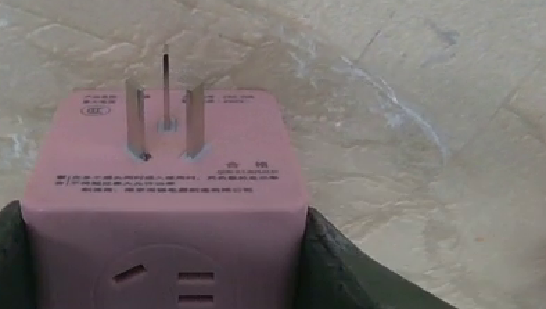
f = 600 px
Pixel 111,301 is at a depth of 126 millimeters.
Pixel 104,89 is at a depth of 167 millimeters.
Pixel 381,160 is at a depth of 191 millimeters.
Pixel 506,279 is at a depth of 223 millimeters.
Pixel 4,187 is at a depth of 178 millimeters.
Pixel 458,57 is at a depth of 178 millimeters.
